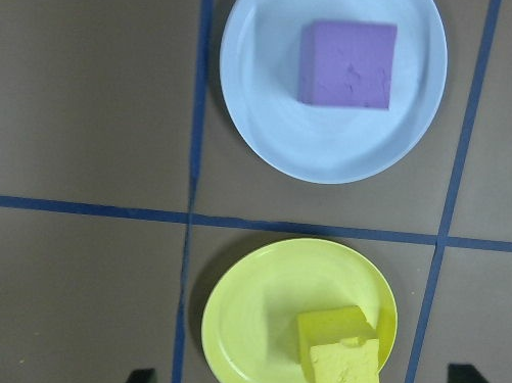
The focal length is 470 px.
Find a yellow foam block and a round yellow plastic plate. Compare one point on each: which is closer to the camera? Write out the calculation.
Yellow foam block: at (341, 354), depth ≈ 39.9 cm
Round yellow plastic plate: at (252, 329), depth ≈ 46.0 cm
Depths: 39.9 < 46.0
Closer: yellow foam block
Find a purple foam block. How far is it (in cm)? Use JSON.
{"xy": [347, 63], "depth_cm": 33.4}
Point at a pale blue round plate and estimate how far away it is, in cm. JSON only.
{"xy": [262, 84], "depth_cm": 39.5}
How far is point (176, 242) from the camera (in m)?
0.43
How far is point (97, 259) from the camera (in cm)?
43.1
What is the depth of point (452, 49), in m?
0.41
